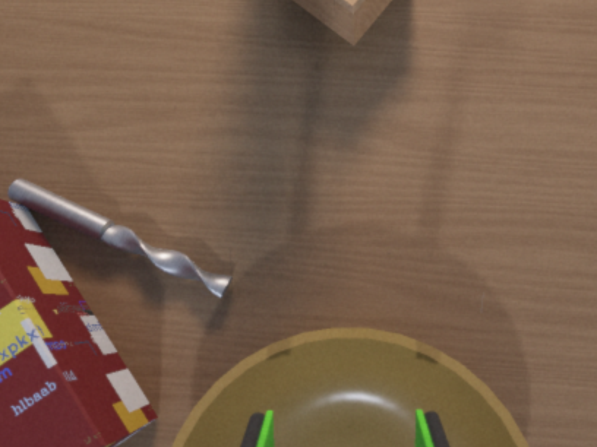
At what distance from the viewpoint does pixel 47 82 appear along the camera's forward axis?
206 mm

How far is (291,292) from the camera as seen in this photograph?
183 millimetres

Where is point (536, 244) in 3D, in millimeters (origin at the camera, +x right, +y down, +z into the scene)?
(84, 7, 176)

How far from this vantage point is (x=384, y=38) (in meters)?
0.194

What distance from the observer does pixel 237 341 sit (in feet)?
0.599

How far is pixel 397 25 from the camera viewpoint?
0.194 m

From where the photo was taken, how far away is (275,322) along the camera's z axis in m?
0.182

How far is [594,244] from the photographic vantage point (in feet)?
0.568

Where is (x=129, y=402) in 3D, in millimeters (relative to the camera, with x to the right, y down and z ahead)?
(-54, 58, 170)

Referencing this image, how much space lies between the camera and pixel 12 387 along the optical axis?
15.0cm

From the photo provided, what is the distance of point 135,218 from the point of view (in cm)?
19.4
